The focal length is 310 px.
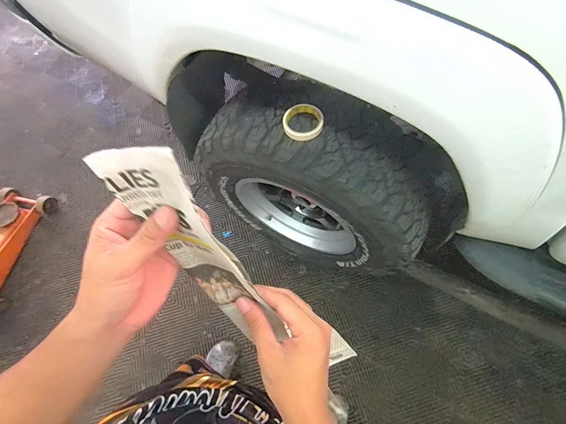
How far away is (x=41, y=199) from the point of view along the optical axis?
1.48 meters

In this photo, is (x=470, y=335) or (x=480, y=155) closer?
(x=480, y=155)

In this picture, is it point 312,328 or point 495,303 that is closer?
point 312,328

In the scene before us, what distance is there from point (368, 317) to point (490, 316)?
502mm

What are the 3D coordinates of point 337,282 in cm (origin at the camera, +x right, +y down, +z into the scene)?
(22.8, 29.7, 130.9)

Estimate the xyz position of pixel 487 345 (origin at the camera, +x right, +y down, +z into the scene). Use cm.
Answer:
(80.6, 52.7, 123.6)

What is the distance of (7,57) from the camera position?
6.177 ft

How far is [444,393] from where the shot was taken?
1.13 metres

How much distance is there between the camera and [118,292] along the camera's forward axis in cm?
23.7

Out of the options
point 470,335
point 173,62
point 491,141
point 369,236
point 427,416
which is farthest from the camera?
point 470,335

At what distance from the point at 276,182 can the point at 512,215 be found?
1.814 feet

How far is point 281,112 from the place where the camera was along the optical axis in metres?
0.77

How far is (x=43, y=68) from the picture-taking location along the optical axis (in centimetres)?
188.2

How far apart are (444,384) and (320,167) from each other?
3.237ft

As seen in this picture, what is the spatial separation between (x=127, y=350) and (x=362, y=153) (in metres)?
1.19

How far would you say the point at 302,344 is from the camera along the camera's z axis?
0.28 m

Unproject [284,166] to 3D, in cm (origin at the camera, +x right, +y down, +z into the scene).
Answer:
(0.3, -11.4, 77.0)

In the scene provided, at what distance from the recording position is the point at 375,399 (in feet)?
3.83

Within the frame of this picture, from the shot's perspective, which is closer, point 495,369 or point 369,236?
point 369,236

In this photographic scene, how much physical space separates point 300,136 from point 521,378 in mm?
1280

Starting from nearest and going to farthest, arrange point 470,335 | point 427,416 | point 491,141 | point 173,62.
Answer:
point 491,141, point 173,62, point 427,416, point 470,335

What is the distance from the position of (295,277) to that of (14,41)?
226.1cm

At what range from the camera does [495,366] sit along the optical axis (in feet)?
3.90
